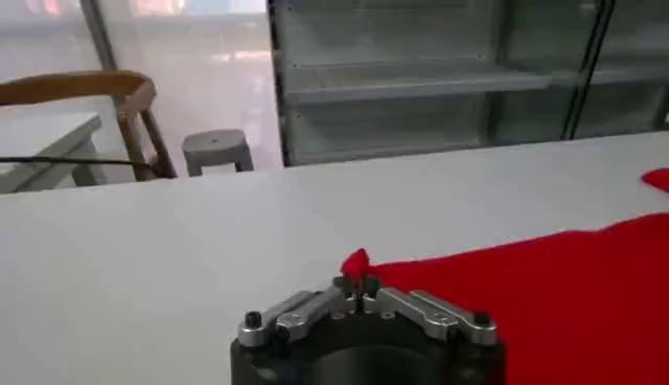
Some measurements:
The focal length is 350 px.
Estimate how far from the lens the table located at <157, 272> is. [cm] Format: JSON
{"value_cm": 25.6}

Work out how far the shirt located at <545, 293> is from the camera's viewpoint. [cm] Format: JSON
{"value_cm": 22.6}

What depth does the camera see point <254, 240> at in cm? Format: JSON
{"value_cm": 29.0}

